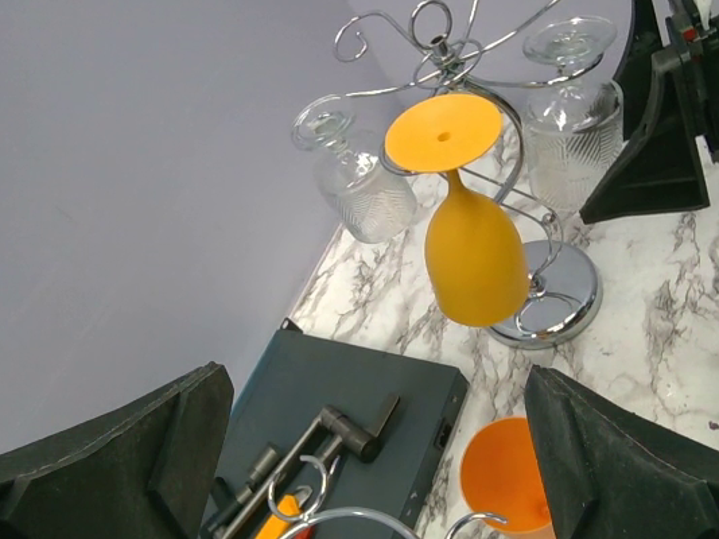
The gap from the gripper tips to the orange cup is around 31.6 cm.
